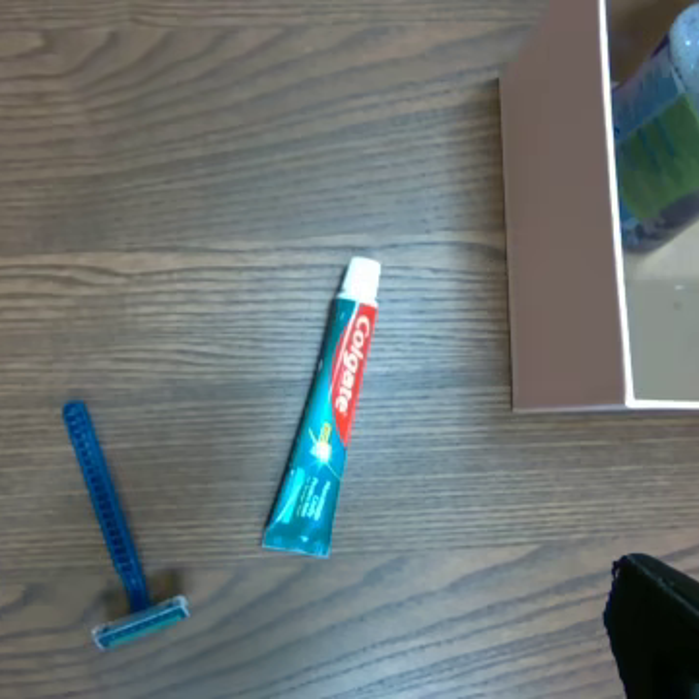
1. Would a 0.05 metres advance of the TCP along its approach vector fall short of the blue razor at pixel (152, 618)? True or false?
true
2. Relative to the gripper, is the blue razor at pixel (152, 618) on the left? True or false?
true
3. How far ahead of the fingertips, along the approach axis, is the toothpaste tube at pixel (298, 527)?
162 millimetres
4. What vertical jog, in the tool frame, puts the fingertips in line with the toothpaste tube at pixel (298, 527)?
down 135 millimetres
